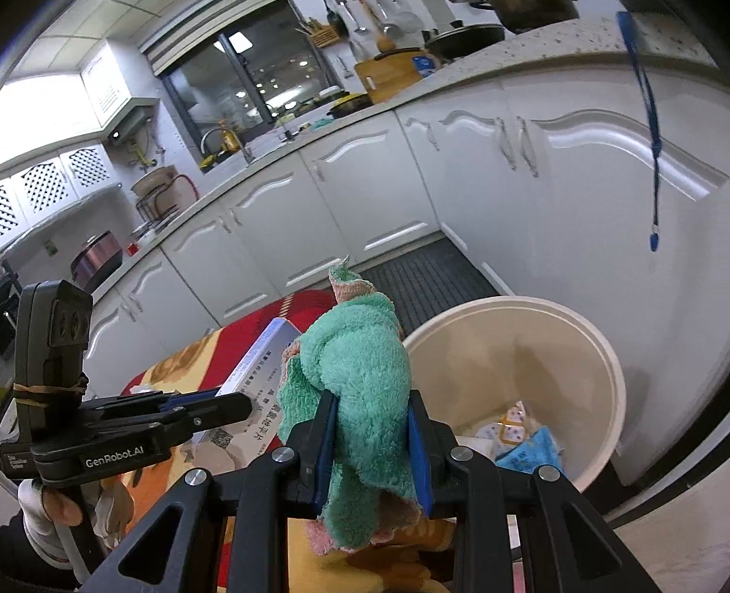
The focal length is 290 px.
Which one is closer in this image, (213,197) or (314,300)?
(314,300)

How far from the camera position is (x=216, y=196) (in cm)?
122.8

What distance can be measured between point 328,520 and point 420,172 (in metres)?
1.41

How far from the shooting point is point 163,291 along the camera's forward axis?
123.9 cm

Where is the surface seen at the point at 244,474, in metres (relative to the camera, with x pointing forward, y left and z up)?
(0.061, 0.032, -0.046)

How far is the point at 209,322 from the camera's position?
5.090ft

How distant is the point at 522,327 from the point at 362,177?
1141mm

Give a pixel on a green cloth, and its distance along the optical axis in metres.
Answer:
(358,368), 0.107 metres

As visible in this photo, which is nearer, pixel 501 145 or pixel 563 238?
pixel 563 238

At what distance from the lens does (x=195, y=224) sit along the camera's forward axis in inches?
50.76

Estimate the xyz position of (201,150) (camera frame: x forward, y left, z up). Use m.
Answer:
(1.628, 1.132, 1.057)

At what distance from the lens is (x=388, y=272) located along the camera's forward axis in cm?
142.3

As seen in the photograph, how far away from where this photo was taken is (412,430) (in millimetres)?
90

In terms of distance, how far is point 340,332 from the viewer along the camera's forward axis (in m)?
0.12

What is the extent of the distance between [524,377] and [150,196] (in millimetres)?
2272

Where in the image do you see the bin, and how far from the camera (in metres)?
(514,321), 0.338 metres

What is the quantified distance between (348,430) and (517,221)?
2.034ft

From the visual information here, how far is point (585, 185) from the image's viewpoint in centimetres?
28.9

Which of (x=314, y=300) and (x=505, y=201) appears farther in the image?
(x=505, y=201)
